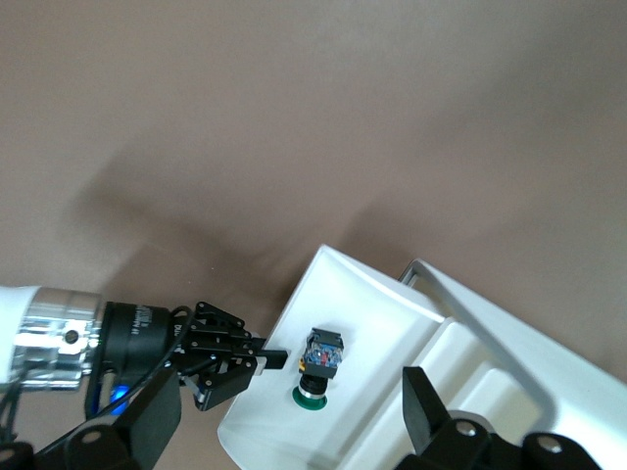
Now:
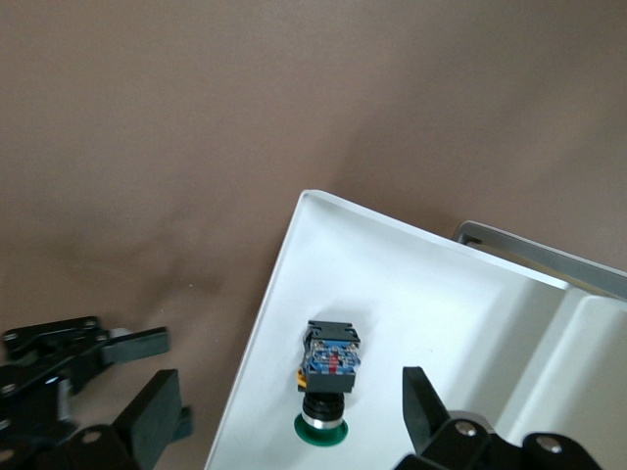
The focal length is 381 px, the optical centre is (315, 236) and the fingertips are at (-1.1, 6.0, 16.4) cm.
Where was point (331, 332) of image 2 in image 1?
[326, 338]
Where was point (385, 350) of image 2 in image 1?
[356, 353]
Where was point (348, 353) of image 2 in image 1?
[334, 354]
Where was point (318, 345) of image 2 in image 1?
[317, 346]
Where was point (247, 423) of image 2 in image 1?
[260, 386]
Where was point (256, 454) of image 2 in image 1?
[264, 409]
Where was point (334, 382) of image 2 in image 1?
[323, 371]
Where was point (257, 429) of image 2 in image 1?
[266, 392]
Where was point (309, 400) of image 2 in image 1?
[304, 379]
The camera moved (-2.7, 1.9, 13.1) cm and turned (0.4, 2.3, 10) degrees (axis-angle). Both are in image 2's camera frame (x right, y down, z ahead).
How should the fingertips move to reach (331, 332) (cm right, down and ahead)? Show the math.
Same point in image 1: (326, 338)
Lens distortion: small
Without the rotation = (326, 338) rotated by (-0.4, -2.3, -10) degrees = (329, 339)
Parallax in y = 339 − 332 = 7 px, too small to triangulate
Depth ≈ 25.6 cm
Right of the camera = (x − centre x) × depth ÷ focal length = (331 − 315) × 25.6 ÷ 381 = 1.1 cm
Down from the camera = (y − centre y) × depth ÷ focal length = (332 − 236) × 25.6 ÷ 381 = 6.5 cm
Offset = (right, down, depth) − fingertips = (1.1, 6.5, 25.6) − (-1.1, 6.0, 16.4) = (2.2, 0.5, 9.2) cm
Between the fingers? no
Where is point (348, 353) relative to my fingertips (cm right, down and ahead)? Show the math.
Same point in image 1: (334, 354)
Lens distortion: small
Without the rotation = (334, 354) rotated by (-0.4, -2.3, -10) degrees = (339, 353)
Parallax in x = 339 − 348 = -9 px, too small to triangulate
Depth ≈ 24.8 cm
Right of the camera = (x − centre x) × depth ÷ focal length = (348 − 315) × 24.8 ÷ 381 = 2.1 cm
Down from the camera = (y − centre y) × depth ÷ focal length = (353 − 236) × 24.8 ÷ 381 = 7.6 cm
Offset = (right, down, depth) − fingertips = (2.1, 7.6, 24.8) − (-1.1, 6.0, 16.4) = (3.2, 1.6, 8.4) cm
Between the fingers? no
